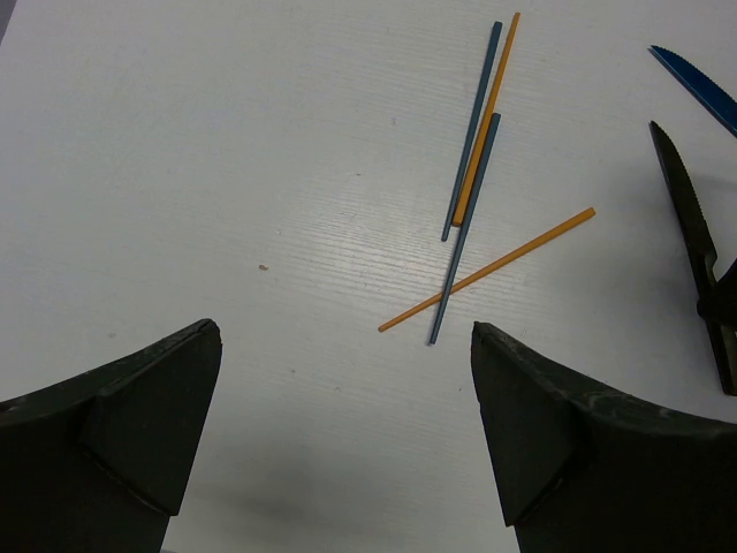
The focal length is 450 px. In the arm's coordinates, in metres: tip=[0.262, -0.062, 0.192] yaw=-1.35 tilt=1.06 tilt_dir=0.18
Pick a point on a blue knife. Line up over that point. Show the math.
Blue knife: at (703, 86)
Going straight down, the gripper lands at: (339, 348)
Offset right in the picture ≈ 0.291 m
Offset up in the picture ≈ 0.207 m
Picture right, in the arm's axes = (cos(yaw), sin(yaw)) = (cos(-1.35), sin(-1.35)) = (0.219, -0.976)
Picture up, in the arm's axes = (-sin(yaw), cos(yaw)) = (0.976, 0.219)
Move = offset right · picture right + offset up · picture up = 0.291 · (0.219, -0.976) + 0.207 · (0.976, 0.219) = (0.266, -0.239) m
Goal = tip + move = (0.262, -0.062) + (0.266, -0.239) = (0.528, -0.301) m
Distance to move = √(0.266² + (-0.239)²) = 0.358 m
Lined up already (within 0.02 m)? 0.358 ≥ 0.02, so no
